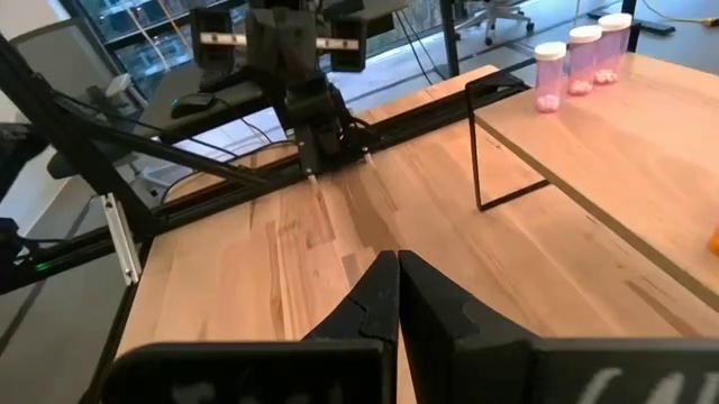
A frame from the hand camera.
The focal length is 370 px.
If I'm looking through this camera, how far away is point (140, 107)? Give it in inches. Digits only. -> 87.9
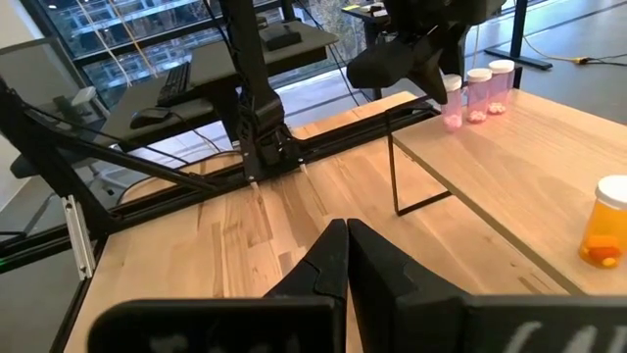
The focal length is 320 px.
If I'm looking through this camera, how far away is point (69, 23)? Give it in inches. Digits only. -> 111.0
